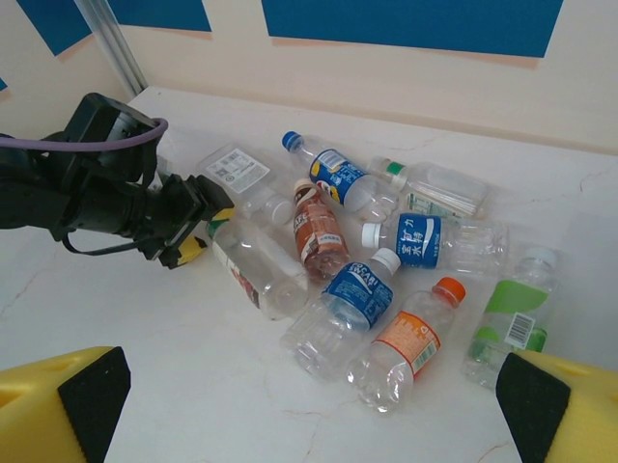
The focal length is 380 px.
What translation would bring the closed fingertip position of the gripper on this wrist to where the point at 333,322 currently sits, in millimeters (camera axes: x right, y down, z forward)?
(26, 59, 293)

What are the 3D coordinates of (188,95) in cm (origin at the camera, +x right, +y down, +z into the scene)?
(-25.3, -29.1, 80.9)

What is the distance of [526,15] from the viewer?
456 mm

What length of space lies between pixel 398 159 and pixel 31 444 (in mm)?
574

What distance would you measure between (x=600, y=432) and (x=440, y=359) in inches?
13.85

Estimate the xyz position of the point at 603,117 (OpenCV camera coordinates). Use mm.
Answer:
(394, -153, 500)

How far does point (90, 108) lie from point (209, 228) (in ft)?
0.696

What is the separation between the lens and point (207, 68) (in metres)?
0.760

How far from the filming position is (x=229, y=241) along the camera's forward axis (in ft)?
1.508

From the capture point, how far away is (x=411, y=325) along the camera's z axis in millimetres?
356

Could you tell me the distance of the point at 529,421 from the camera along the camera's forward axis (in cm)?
8.2

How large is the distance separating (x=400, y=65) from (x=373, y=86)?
0.059m

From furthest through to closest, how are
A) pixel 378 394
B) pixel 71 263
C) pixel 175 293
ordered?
pixel 71 263
pixel 175 293
pixel 378 394

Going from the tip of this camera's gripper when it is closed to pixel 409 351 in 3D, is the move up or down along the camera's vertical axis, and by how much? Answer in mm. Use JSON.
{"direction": "down", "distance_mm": 75}

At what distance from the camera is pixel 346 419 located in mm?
367

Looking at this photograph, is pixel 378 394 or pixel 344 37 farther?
pixel 344 37

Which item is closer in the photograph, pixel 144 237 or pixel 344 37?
pixel 144 237

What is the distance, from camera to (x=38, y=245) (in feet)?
1.928

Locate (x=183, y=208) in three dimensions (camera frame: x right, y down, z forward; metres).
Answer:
(-0.133, -0.025, 0.409)

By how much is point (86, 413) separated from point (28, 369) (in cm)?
1.5

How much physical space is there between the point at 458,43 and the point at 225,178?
1.220 feet

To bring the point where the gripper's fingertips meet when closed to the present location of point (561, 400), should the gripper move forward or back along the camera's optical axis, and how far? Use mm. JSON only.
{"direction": "back", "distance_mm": 22}

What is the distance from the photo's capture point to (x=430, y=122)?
62.4 cm

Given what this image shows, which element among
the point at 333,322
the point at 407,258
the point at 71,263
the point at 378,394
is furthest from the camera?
the point at 71,263

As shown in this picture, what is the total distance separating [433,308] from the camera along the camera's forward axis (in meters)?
0.374

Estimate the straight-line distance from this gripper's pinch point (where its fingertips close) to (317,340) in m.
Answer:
0.303

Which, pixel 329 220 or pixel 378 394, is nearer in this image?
pixel 378 394
